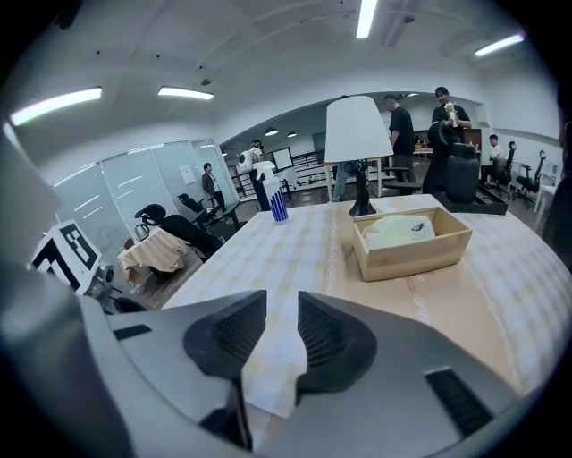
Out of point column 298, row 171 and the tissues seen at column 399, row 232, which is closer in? the tissues seen at column 399, row 232
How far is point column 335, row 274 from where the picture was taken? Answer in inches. 10.2 inches
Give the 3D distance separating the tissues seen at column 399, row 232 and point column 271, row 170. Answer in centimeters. 43.1 centimeters
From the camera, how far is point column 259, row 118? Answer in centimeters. 278.9 centimeters
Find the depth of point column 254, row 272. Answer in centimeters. 32.8 centimeters
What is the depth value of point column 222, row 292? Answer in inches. 11.3 inches
